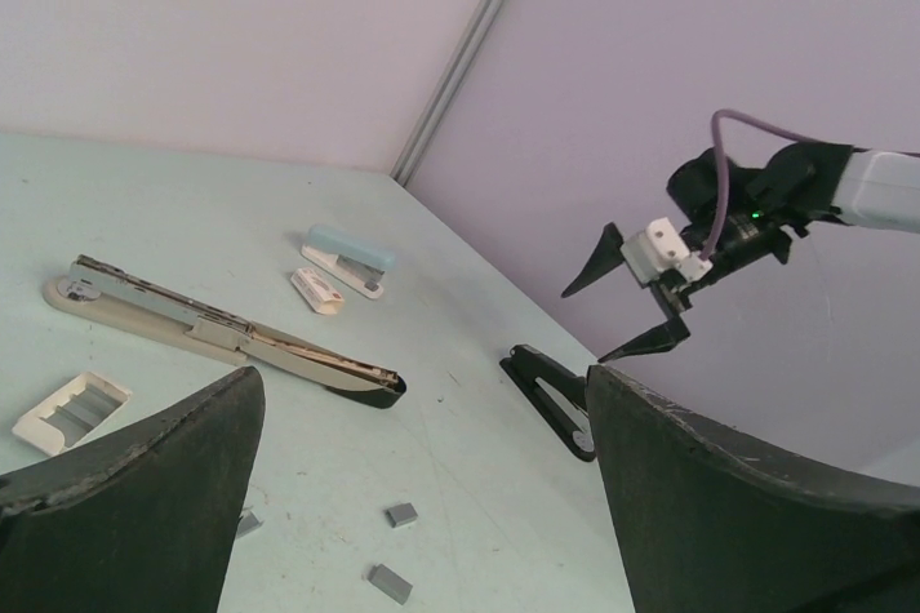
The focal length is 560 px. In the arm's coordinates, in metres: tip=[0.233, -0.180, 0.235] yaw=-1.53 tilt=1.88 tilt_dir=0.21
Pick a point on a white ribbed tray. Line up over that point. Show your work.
White ribbed tray: pixel (71, 411)
Where the gripper would land: below the image
Error right in the image ≈ -0.135 m
Error up in the image ≈ 0.148 m
Image right, in the arm's axes = (cos(yaw), sin(yaw)) = (cos(-1.53), sin(-1.53)) = (0.041, -0.999)
Image up, in the arm's axes = (-sin(yaw), cos(yaw)) = (0.999, 0.041)
Move = error right × image right + error up × image up = -0.135 × (0.041, -0.999) + 0.148 × (0.999, 0.041) = (0.142, 0.141) m
New position = tip + move = (0.233, -0.180) + (0.142, 0.141) = (0.375, -0.039) m
Length of the move = √(0.142² + 0.141²) = 0.200 m
Lined up before moving (within 0.02 m)? 0.200 ≥ 0.02, so no
